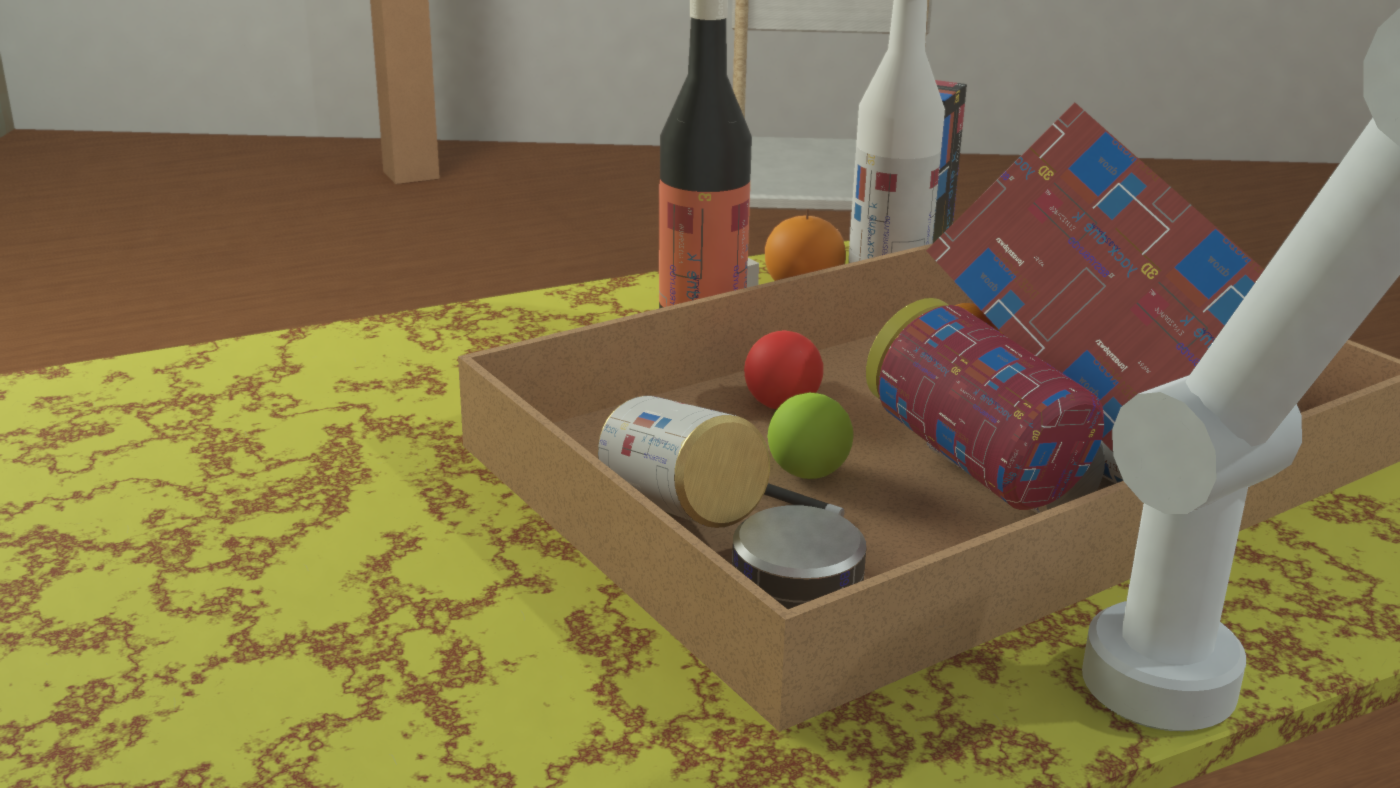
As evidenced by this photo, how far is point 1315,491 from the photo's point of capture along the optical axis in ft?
3.470

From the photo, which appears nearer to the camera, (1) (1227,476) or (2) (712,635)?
(1) (1227,476)

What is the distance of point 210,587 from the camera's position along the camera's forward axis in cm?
93.0

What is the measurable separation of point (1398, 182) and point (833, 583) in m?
0.403

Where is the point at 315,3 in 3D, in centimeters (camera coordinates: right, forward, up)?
(-121.2, 459.6, 123.1)

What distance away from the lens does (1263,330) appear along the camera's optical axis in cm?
70.8

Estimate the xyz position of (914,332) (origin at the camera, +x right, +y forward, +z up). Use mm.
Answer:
(144, 978, 41)

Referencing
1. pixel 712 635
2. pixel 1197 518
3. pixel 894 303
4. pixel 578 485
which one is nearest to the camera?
pixel 1197 518

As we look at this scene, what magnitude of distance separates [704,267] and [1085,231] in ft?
1.097

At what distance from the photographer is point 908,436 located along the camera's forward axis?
113.0 centimetres

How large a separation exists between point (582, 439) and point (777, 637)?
0.364 m

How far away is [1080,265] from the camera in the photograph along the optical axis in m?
1.005

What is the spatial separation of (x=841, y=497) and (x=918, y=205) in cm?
37.0

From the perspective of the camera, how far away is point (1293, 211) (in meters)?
4.281

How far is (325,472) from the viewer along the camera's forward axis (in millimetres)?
1067

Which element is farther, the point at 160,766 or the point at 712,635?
the point at 712,635

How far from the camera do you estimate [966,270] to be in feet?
3.461
